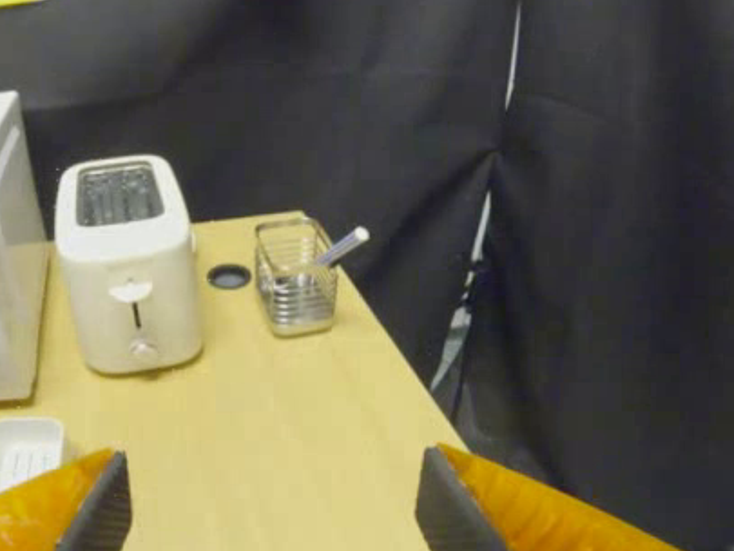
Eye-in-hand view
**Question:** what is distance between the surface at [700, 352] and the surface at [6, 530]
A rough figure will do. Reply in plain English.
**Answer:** It comes to 777 mm.

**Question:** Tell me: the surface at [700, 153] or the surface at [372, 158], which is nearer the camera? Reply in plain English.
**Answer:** Pretty sure it's the surface at [700, 153].

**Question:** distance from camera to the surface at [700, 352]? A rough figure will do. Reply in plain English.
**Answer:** That's 669 mm.

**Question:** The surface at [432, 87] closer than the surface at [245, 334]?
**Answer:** no

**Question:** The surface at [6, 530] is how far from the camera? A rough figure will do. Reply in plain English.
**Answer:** Roughly 89 mm from the viewpoint.

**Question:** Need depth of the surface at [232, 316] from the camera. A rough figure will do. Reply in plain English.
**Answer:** Maybe 640 mm.

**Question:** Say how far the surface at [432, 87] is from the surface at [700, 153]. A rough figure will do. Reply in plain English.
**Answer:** Approximately 456 mm.

